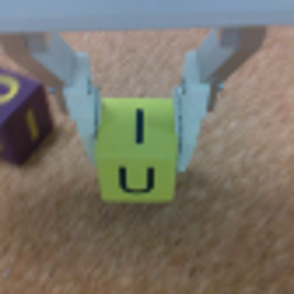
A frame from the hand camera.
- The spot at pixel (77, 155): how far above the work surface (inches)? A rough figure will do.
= 0
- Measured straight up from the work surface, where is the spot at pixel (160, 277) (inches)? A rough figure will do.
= 0
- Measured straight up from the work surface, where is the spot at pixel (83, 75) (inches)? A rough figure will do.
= 3
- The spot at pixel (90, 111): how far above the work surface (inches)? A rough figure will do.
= 2
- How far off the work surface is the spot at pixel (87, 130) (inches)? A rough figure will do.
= 2
